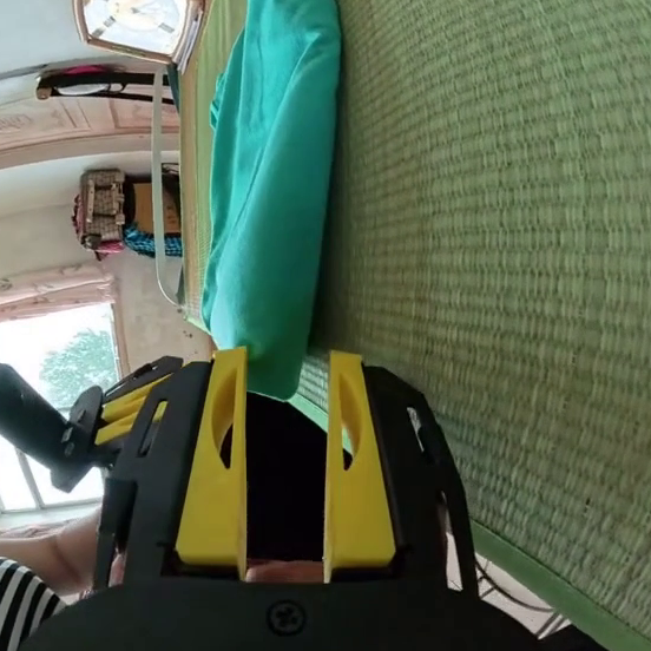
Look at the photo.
the spot at (406, 274) observed depth: 15 cm.
range to the spot at (452, 295): 12 cm.
the spot at (376, 473) or the spot at (343, 118) in front: The spot at (376, 473).
